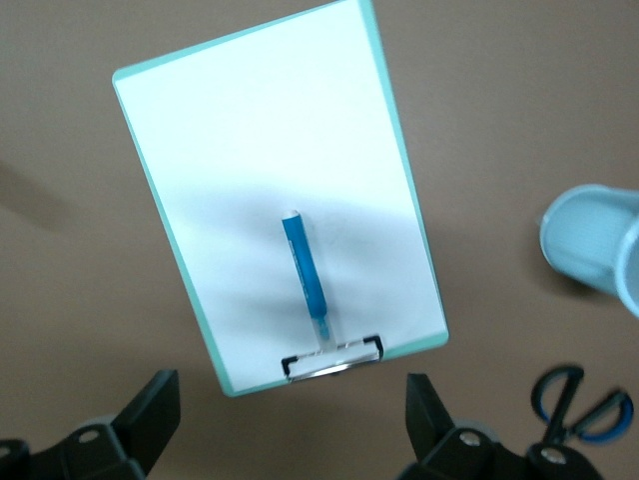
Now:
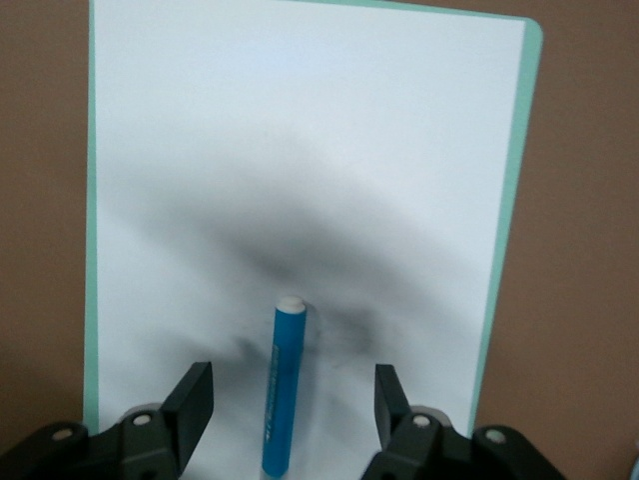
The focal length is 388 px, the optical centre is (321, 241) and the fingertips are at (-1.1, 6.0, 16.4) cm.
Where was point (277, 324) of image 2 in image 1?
[285, 227]
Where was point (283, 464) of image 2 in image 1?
[322, 304]
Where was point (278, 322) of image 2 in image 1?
[285, 226]
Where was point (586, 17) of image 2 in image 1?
out of view
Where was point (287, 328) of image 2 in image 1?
[292, 227]
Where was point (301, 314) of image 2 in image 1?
[297, 217]
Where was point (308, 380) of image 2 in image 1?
[318, 256]
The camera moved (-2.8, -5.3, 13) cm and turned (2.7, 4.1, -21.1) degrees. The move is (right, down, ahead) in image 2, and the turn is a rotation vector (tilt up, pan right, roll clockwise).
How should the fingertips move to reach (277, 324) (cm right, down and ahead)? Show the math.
In image 1: (285, 227)
Lens distortion: small
Without the rotation = (285, 227) rotated by (-2.7, -4.1, 21.1) degrees = (262, 228)
Parallax in y = 228 - 324 = -96 px
Pixels from centre = 228 - 241 = -13 px
Depth = (focal length * move down - pixels from centre * move ahead) / parallax = (388 * (-5.3) - (-13) * 13) / (-96) = (-2056.4 - (-169)) / (-96) = -1887.4 / (-96) = 19.7 cm
Right of the camera = (x - centre x) * depth / focal length = (277 - 321) * 19.7 / 388 = -2.2 cm
Down from the camera = (y - centre y) * depth / focal length = (324 - 241) * 19.7 / 388 = 4.2 cm
From the fingertips = (right, down, depth) - fingertips = (-2.2, 4.2, 19.7) - (-1.1, 6.0, 16.4) = (-1.1, -1.8, 3.3) cm
Between the fingers? no
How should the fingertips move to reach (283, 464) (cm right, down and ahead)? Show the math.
In image 1: (322, 304)
Lens distortion: small
Without the rotation = (322, 304) rotated by (-2.7, -4.1, 21.1) degrees = (268, 314)
Parallax in y = 314 - 464 = -150 px
Pixels from centre = 314 - 241 = 73 px
Depth = (focal length * move down - pixels from centre * move ahead) / parallax = (388 * (-5.3) - 73 * 13) / (-150) = (-2056.4 - 949) / (-150) = -3005.4 / (-150) = 20.0 cm
Right of the camera ≈ -2.0 cm
Down from the camera ≈ 11.6 cm
From the fingertips = (right, down, depth) - fingertips = (-2.0, 11.6, 20.0) - (-1.1, 6.0, 16.4) = (-0.9, 5.6, 3.6) cm
Between the fingers? no
